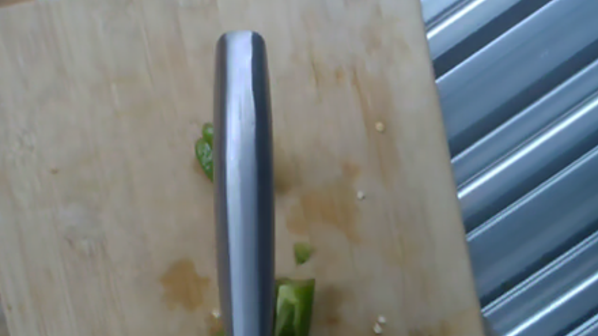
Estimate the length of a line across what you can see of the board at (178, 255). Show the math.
Actual size: about 23.4 cm
Edge pixels: (1, 291), (457, 201)
Apparent size = sqrt((457 - 1)^2 + (291 - 201)^2) = 465 px
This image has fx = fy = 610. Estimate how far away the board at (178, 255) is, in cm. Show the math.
Distance from the camera = focal length * actual size / apparent size = 610 * 23.4 / 465 = 30.7 cm
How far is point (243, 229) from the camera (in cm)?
15.0
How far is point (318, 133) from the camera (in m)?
0.31
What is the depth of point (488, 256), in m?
0.33
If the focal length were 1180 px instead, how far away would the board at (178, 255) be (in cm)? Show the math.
Distance from the camera = focal length * actual size / apparent size = 1180 * 23.4 / 465 = 59.4 cm
